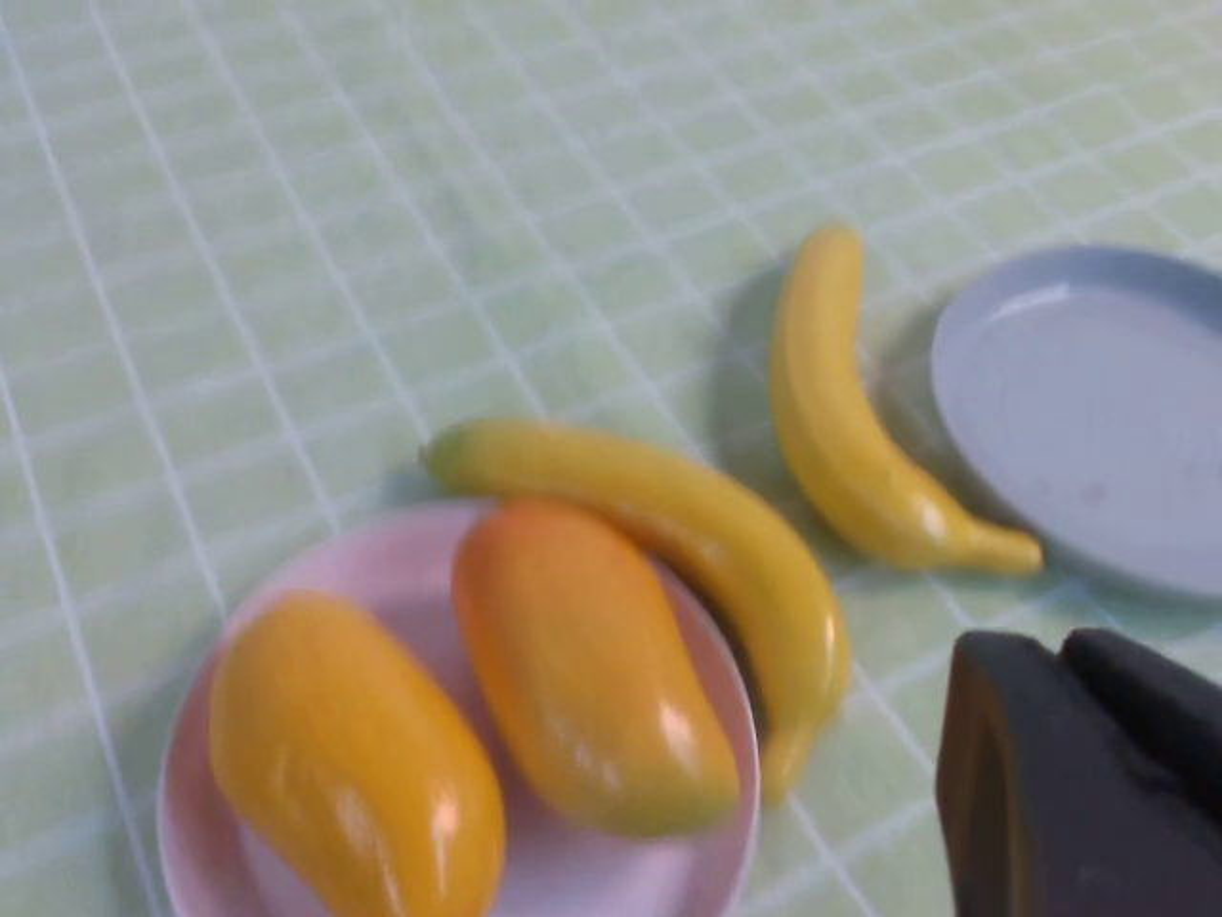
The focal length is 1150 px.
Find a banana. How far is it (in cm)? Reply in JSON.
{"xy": [690, 514], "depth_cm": 39.9}
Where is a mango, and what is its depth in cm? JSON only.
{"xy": [604, 717], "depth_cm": 32.9}
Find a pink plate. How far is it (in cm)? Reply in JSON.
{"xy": [566, 870], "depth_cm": 35.7}
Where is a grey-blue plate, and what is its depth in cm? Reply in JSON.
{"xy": [1075, 362], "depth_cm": 49.9}
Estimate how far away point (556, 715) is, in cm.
33.4
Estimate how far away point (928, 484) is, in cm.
42.7
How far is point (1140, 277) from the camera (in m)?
0.530
